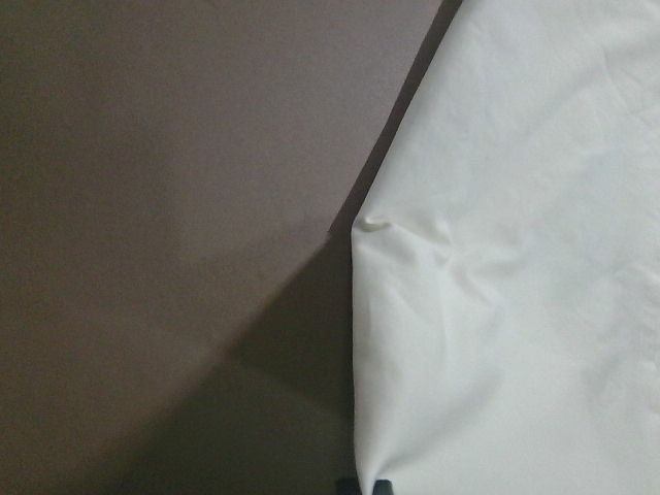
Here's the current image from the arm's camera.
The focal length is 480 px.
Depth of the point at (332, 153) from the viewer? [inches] 8.9 in
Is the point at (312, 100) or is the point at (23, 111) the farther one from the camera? the point at (312, 100)
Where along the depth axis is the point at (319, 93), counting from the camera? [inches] 8.8 in
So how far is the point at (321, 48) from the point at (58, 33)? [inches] 4.3 in
